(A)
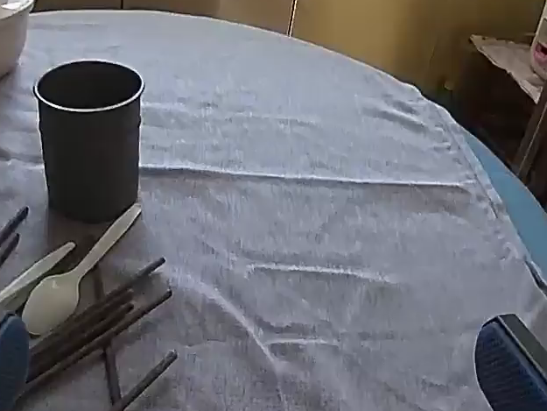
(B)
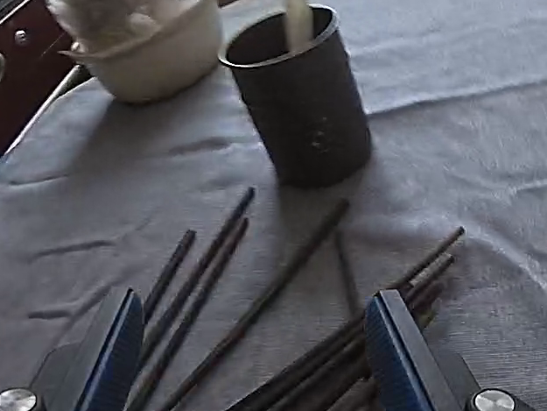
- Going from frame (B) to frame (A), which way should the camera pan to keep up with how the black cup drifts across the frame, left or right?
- left
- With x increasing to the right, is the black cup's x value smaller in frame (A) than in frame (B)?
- yes
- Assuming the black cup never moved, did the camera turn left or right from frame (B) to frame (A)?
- right
